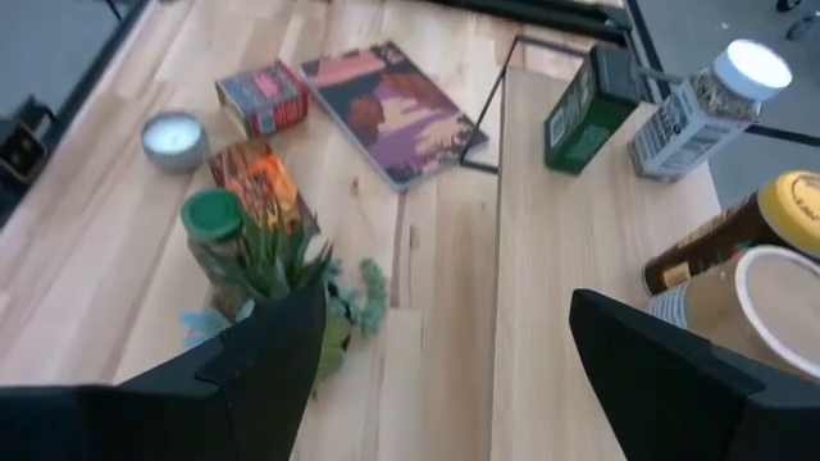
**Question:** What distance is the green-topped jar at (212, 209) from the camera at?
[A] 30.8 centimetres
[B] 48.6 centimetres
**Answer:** [A] 30.8 centimetres

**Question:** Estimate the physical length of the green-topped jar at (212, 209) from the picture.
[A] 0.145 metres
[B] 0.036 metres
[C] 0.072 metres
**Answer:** [C] 0.072 metres

